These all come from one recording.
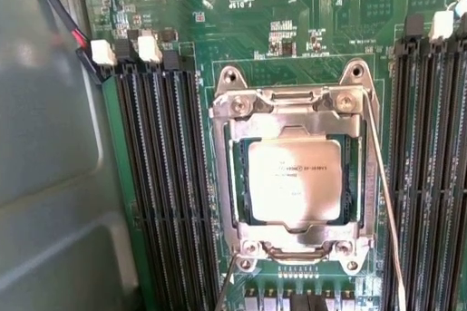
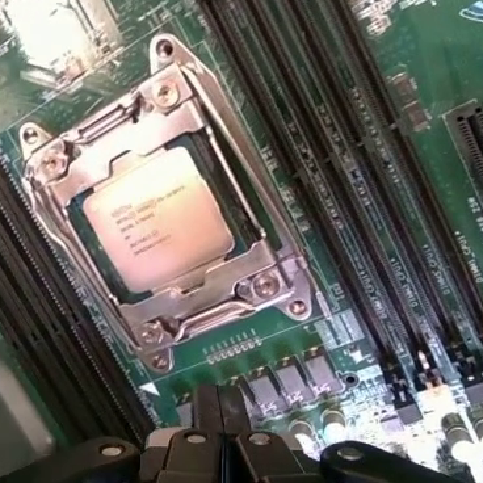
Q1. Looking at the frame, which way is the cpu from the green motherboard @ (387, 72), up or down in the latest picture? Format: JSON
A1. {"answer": "down"}

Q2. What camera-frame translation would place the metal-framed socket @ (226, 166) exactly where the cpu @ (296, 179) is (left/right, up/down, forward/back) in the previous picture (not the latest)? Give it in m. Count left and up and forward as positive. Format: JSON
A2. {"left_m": -0.034, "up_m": -0.007, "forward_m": -0.008}

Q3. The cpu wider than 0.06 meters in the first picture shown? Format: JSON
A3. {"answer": false}

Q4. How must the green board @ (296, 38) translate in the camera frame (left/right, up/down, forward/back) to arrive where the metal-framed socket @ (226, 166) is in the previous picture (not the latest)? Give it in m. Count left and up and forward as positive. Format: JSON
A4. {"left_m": 0.034, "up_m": -0.054, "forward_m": 0.020}

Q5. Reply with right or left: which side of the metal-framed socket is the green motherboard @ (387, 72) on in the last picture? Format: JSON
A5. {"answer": "right"}

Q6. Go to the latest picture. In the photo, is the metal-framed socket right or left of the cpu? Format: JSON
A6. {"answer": "right"}

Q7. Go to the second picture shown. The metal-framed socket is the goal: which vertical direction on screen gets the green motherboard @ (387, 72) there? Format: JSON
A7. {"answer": "down"}

